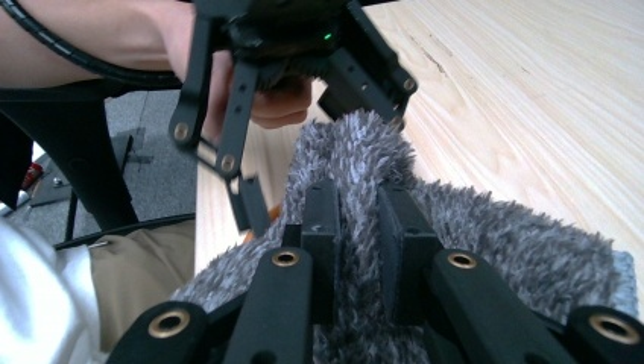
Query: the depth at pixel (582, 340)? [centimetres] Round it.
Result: 5 centimeters
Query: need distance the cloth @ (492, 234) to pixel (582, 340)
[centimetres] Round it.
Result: 4 centimeters
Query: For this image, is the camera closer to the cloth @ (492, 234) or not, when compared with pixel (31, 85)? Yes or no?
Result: yes
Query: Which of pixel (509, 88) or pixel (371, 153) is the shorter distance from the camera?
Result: pixel (371, 153)
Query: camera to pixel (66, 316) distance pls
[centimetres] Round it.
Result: 25 centimeters
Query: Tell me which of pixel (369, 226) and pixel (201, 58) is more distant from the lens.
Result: pixel (201, 58)
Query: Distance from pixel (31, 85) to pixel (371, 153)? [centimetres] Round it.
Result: 35 centimeters
